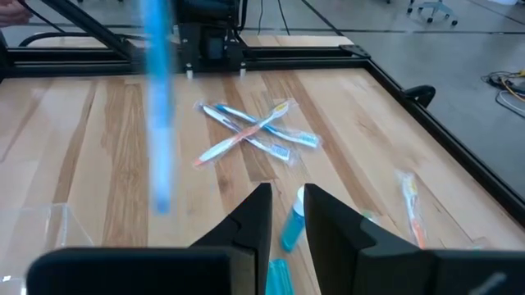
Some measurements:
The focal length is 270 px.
Q: Operator question: how far should I jog the arm left/right and up/down to center on the short teal tube at (291, 225) in cm?
A: right 1.9 centimeters, then down 11.6 centimeters
Q: After a 30 centimeters push forward along its pointing axis, is the end effector still shy of the short teal tube at (291, 225)? Yes or no?
A: no
